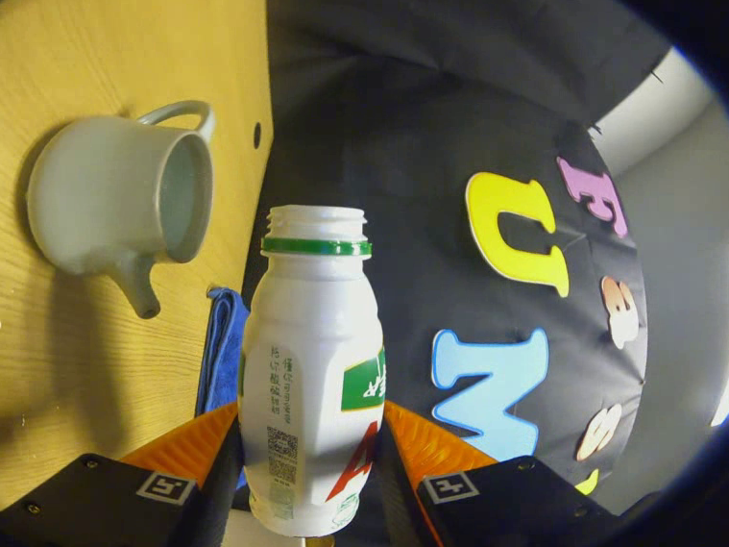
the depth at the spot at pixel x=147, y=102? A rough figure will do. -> 0.16 m
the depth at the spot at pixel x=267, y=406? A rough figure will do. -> 0.09 m
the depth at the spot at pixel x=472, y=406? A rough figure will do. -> 0.49 m
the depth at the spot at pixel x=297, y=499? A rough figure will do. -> 0.09 m
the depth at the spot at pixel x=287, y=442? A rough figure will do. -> 0.09 m
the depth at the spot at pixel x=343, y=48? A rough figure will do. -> 0.54 m
